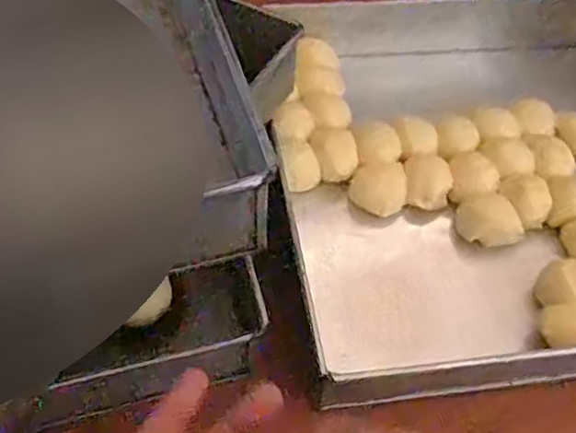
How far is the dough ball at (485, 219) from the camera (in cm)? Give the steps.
Endpoints: (454, 227), (523, 227)
Physical size: about 6.1 cm
Size in pixels = 523 - 454 = 69 px
Focal length: about 620 px
Depth = focal length * physical size / size in pixels = 620 * 6.1 / 69 = 54.8 cm
